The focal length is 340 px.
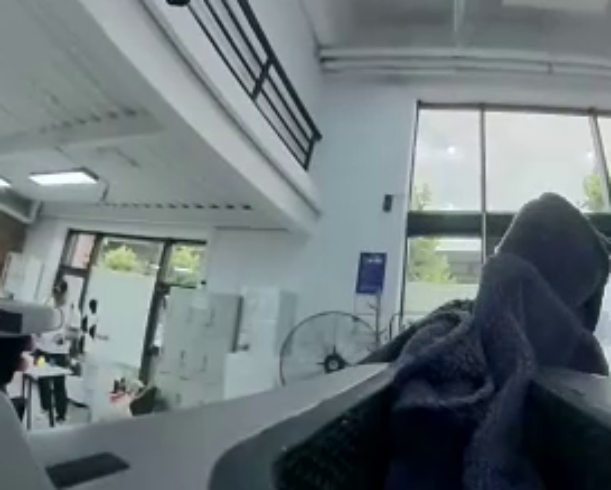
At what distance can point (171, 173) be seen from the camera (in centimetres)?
374.8

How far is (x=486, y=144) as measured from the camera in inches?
149.08

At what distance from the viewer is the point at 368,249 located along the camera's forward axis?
3.748 meters

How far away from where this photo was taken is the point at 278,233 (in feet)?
13.776

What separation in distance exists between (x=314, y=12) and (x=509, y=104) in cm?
289.8

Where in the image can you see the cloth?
(489, 401)

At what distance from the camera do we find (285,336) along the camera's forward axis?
3.652 m

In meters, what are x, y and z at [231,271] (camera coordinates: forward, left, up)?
(4.272, 0.868, -0.314)

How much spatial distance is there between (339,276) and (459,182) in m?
1.854

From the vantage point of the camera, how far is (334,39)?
13.861ft

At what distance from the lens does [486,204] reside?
3.574 metres

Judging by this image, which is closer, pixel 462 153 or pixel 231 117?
pixel 231 117

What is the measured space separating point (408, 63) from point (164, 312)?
14.962 ft

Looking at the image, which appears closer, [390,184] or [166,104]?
[166,104]

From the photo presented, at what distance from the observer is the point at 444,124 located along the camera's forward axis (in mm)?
4076

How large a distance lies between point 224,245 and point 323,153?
5.414ft

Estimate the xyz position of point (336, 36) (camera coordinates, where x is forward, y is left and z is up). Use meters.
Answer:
(4.316, -0.234, 2.870)

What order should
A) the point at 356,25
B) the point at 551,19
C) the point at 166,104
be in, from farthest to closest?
the point at 356,25 → the point at 551,19 → the point at 166,104
